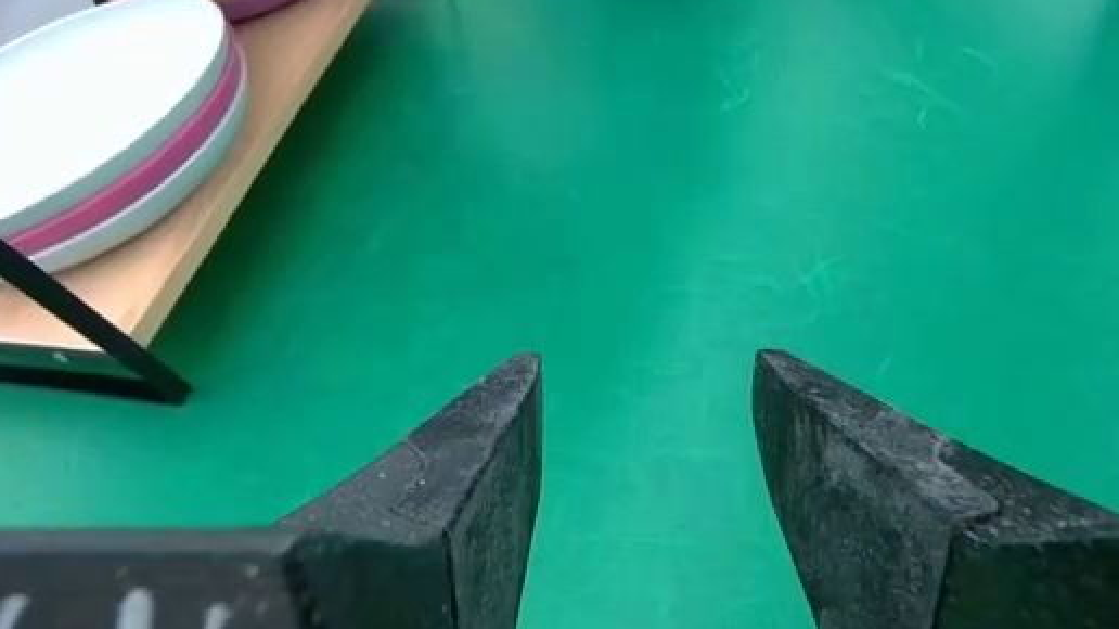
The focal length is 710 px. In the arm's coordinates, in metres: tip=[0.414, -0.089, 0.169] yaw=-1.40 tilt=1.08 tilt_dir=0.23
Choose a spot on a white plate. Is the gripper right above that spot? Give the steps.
White plate: pixel (57, 111)
Spot straight below the gripper: below the picture
Gap right in the picture ≈ -0.292 m
Gap up in the picture ≈ 0.239 m
Picture right, in the arm's axes = (cos(yaw), sin(yaw)) = (cos(-1.40), sin(-1.40)) = (0.170, -0.985)
Picture up, in the arm's axes = (-sin(yaw), cos(yaw)) = (0.985, 0.170)
Move = gap right · picture right + gap up · picture up = -0.292 · (0.170, -0.985) + 0.239 · (0.985, 0.170) = (0.186, 0.328) m
New position = tip + move = (0.414, -0.089) + (0.186, 0.328) = (0.600, 0.239) m
Distance to move = √(0.186² + 0.328²) = 0.377 m
Lined up (within 0.02 m)? 0.377 ≥ 0.02, so no
